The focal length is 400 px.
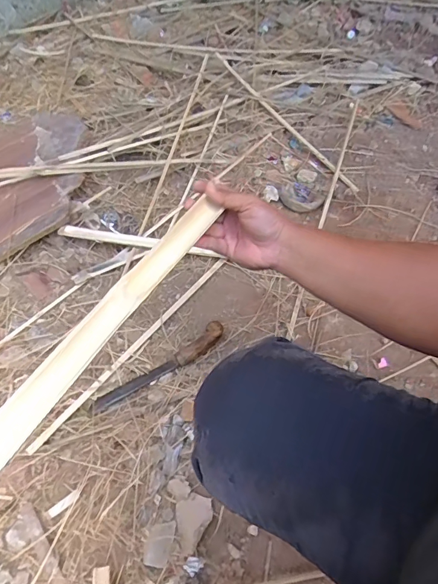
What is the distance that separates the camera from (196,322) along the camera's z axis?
3.069ft

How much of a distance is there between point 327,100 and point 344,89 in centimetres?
6.2

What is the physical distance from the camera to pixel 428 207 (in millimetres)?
1026

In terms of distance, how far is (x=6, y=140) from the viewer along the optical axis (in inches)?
44.98

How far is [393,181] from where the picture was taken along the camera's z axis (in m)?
1.075

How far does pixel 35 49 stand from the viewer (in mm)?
1398

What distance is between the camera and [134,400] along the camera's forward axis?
33.10 inches

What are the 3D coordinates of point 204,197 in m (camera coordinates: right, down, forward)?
(-0.019, -0.118, 0.507)

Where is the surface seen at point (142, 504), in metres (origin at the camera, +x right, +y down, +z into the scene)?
(-0.141, 0.393, 0.750)

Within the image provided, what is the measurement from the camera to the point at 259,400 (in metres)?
0.387

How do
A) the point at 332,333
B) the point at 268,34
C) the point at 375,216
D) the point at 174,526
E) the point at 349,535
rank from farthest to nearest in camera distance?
the point at 268,34 > the point at 375,216 > the point at 332,333 > the point at 174,526 > the point at 349,535

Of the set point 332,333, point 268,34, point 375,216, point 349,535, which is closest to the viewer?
point 349,535

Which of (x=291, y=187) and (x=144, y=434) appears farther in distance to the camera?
(x=291, y=187)

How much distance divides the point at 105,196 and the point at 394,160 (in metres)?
0.802

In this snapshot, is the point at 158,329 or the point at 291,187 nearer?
the point at 158,329

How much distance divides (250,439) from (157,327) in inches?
22.41

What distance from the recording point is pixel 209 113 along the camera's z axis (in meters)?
1.179

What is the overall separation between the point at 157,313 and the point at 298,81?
862 mm

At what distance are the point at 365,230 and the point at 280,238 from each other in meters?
0.621

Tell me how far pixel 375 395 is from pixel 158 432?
0.538 metres

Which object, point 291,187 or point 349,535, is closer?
point 349,535

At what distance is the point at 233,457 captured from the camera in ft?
1.187

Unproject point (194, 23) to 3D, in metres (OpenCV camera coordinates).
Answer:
(-0.088, -0.967, 1.457)
